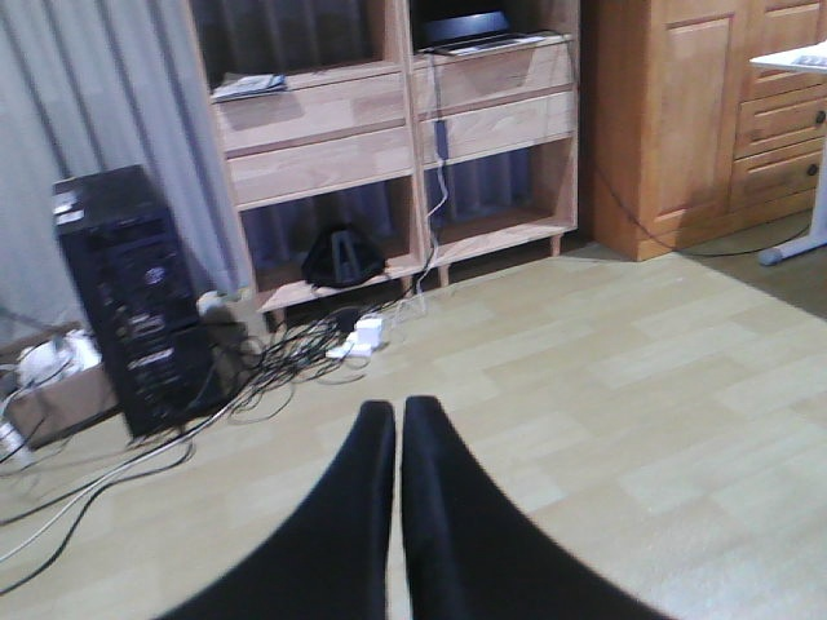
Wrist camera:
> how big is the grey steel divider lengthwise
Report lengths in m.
No grey steel divider in view, so I can't say.
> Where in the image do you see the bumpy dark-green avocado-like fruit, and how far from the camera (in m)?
I can't spot any bumpy dark-green avocado-like fruit.
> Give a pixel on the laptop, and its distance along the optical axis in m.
x=471, y=27, 2.08 m
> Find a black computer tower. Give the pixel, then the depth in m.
x=129, y=297, 1.54 m
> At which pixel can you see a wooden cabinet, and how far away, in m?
x=672, y=116, 2.07 m
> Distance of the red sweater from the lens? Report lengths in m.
No red sweater in view, so I can't say.
